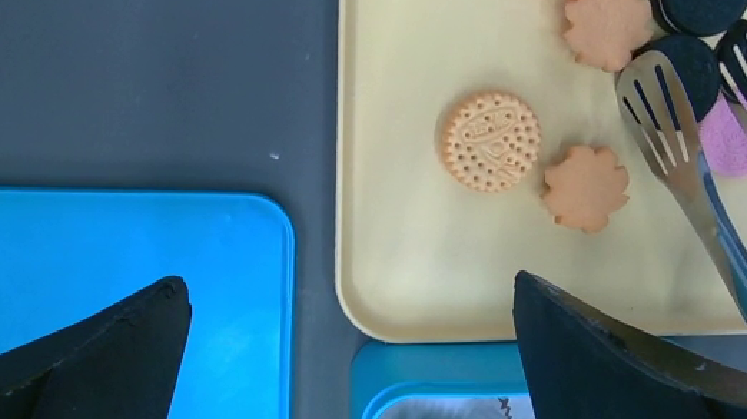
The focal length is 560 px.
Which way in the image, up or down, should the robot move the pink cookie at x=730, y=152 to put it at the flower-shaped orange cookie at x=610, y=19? up
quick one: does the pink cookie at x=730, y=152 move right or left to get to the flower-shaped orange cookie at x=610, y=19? left
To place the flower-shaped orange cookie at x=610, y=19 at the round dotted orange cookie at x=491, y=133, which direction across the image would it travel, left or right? left
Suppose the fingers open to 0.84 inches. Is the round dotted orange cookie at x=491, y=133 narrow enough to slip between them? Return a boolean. False
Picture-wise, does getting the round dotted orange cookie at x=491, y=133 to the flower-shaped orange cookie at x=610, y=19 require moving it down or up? up
